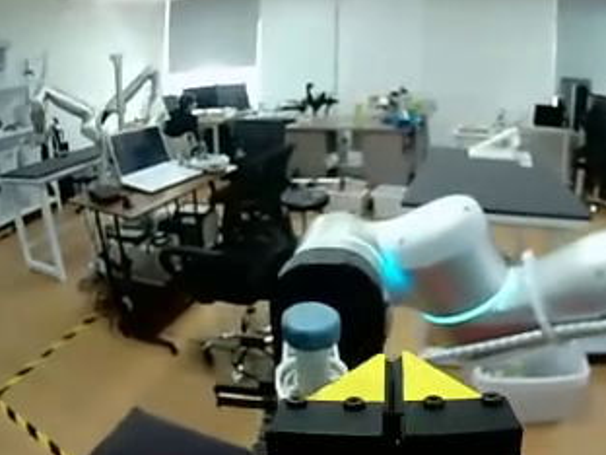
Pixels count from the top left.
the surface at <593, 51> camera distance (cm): 360
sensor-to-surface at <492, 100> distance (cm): 416
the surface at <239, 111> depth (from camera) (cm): 528
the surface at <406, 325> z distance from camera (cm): 202
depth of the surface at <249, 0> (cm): 493
